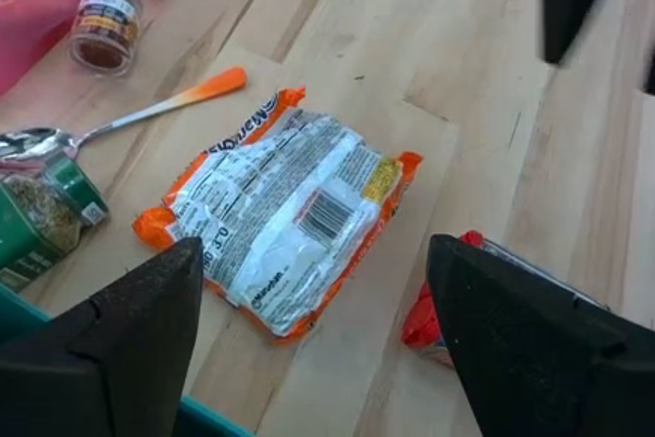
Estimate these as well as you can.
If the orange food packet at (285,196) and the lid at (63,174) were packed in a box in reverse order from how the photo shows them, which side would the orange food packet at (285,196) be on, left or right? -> Left
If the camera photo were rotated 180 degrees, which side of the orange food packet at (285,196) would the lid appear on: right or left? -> Right
